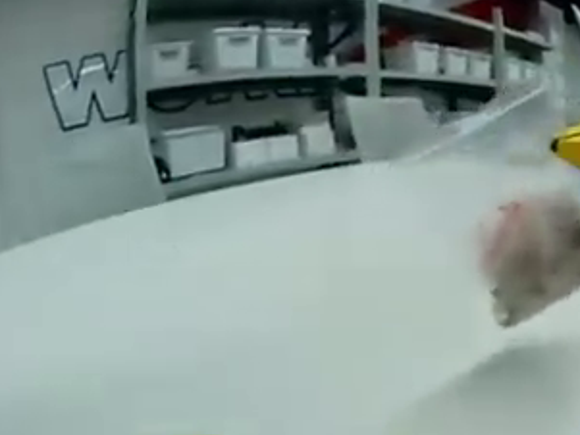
**The surface at [278, 110] is how far from the camera, in metres?**
Roughly 2.999 m.

**Give me the depth of the surface at [264, 99]. In metres, please.**
The surface at [264, 99] sits about 2.936 m away.

**Would you say the surface at [210, 212] sits under 0.5 m away from the camera?**
No.

**Order the surface at [494, 235] and the surface at [369, 239] by distance to the camera: which is closest?**
The surface at [494, 235] is nearer.

**So how far away from us is the surface at [264, 56] in this picture, in metres?**
2.448 m or so.

**What's the z-distance of the surface at [553, 264] from the camera, in metres?**
Roughly 0.171 m.

